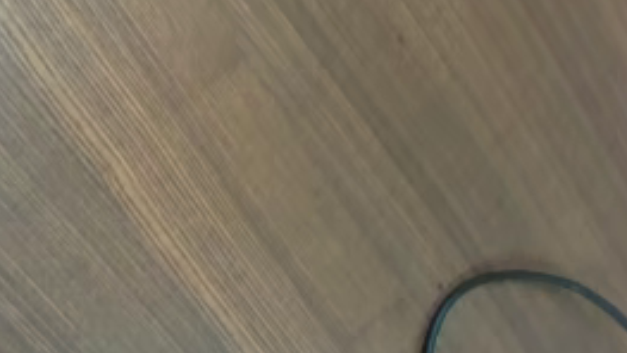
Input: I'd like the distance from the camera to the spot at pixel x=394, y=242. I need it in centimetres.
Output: 45.7 centimeters.
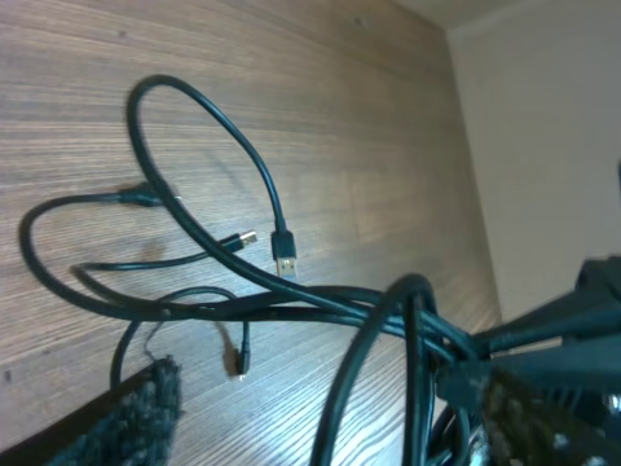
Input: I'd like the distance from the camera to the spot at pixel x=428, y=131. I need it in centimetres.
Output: 76.2 centimeters.
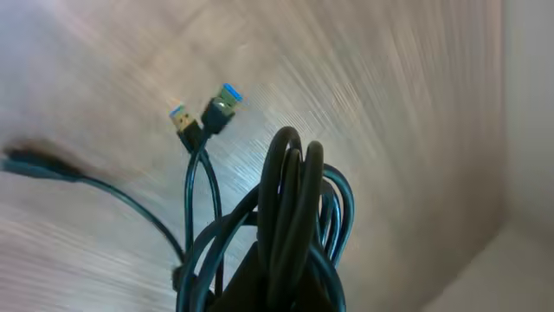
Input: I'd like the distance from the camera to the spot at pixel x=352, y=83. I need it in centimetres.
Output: 30.0 centimeters.
